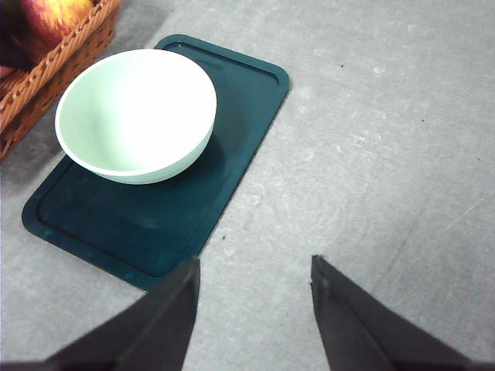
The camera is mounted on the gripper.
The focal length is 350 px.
I'm about to grab the bowl at (136, 117). How wide is it? Approximately 5.1 inches
Work out how far the basket at (54, 62) is from the tray at (232, 154). Approximately 7.2 inches
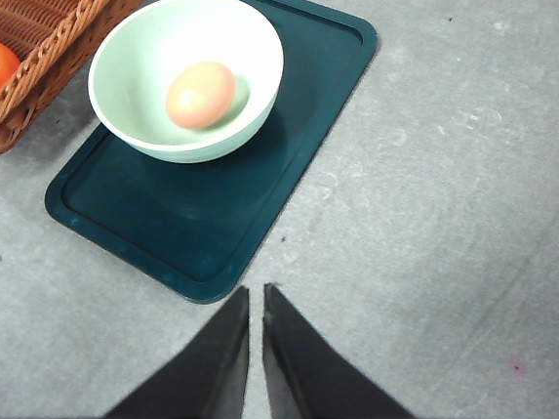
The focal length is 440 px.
I'm about to grab the pale brown egg at (200, 94). How wide is it? Approximately 2.2 inches
Work out how far the tray at (228, 206) is from the bowl at (135, 78). Approximately 4.7 inches
